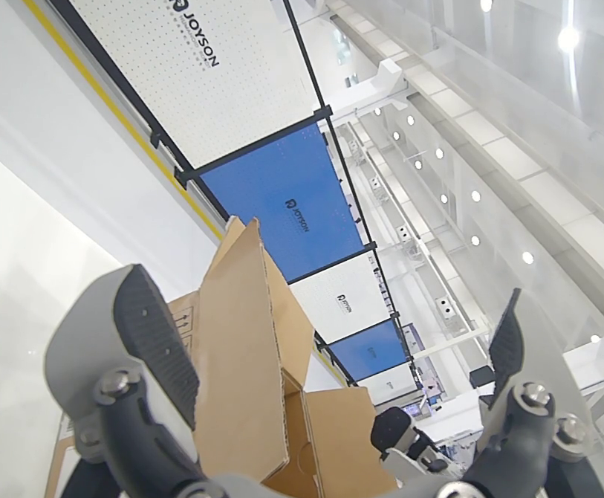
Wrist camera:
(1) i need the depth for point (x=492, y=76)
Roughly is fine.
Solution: 644 cm
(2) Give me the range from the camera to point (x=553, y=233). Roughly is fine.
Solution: 577 cm
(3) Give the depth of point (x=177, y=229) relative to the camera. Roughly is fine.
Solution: 228 cm
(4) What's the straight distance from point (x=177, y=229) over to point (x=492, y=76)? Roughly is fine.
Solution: 674 cm
